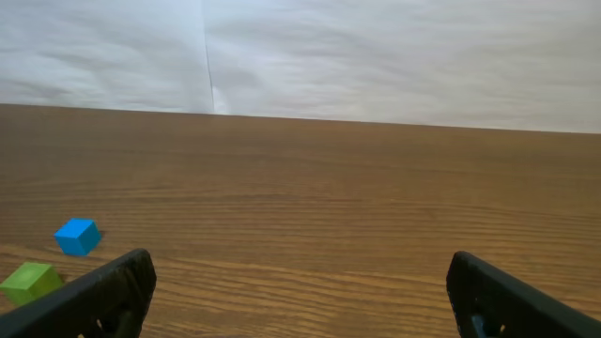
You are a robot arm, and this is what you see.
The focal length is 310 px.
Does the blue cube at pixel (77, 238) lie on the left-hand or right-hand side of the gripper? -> left
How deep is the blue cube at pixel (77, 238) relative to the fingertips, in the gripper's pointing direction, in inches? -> 6.4
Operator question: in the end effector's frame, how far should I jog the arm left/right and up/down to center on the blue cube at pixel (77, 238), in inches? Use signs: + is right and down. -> (-8.9, 5.1)
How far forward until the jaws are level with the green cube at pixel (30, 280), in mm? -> 109
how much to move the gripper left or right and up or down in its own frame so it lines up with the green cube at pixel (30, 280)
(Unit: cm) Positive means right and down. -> (-23.2, 13.2)
